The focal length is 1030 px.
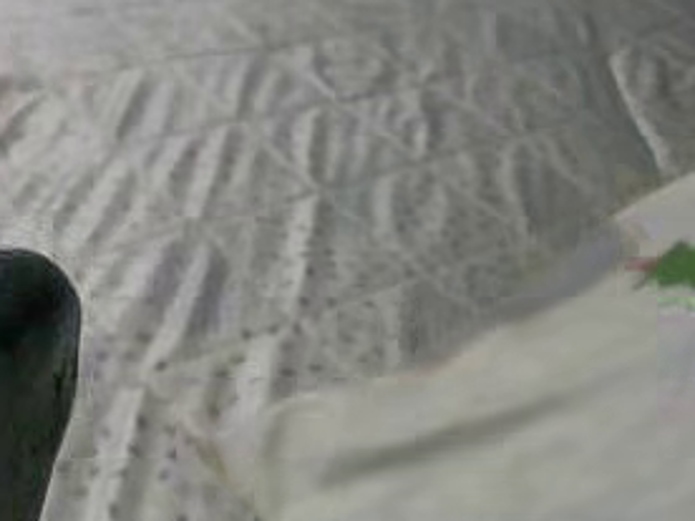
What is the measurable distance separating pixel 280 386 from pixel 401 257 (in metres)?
0.14

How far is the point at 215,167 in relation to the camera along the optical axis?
0.69 metres

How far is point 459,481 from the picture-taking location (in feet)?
1.28

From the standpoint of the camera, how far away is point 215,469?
0.49 metres

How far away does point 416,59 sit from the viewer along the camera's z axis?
2.862 ft

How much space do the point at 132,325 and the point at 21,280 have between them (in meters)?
0.47

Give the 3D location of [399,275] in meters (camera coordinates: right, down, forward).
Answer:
(0.032, 0.009, 0.633)

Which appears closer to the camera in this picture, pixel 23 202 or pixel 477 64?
pixel 23 202

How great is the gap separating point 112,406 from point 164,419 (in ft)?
0.09

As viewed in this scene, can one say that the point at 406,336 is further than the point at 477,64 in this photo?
No

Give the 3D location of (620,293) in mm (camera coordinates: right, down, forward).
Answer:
(118, 14, 444)

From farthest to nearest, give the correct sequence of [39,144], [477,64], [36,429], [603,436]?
[477,64] > [39,144] > [603,436] > [36,429]

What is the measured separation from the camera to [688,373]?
391 millimetres

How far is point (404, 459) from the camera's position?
1.321ft

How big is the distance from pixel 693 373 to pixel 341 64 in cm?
51.3

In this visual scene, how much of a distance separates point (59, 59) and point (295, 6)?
0.24 meters

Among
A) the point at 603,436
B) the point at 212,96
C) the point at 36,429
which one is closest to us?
the point at 36,429

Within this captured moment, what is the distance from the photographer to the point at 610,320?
427 millimetres

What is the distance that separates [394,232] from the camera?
2.193 feet

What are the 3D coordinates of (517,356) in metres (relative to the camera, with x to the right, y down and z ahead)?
(0.070, 0.039, 0.423)

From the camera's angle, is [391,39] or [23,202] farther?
[391,39]

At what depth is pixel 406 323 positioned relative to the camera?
60.0cm

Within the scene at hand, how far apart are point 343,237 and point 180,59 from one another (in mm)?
242
